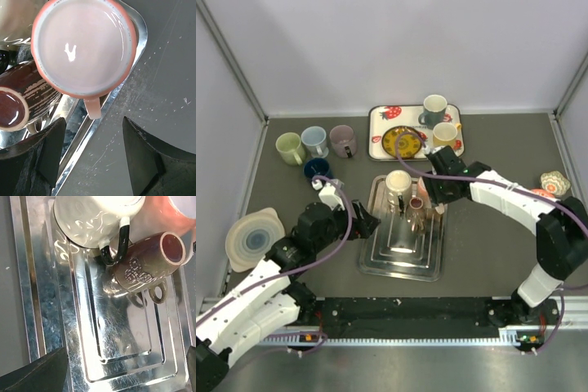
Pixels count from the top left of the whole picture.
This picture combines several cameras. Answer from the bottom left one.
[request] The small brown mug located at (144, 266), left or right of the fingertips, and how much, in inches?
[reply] 0.9 inches to the right
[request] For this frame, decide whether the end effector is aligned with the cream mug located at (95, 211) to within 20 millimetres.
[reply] no
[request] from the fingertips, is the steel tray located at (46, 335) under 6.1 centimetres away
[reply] no
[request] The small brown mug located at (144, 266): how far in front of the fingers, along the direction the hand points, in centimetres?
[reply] 15.1 centimetres
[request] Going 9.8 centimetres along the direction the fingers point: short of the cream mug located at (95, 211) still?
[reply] yes
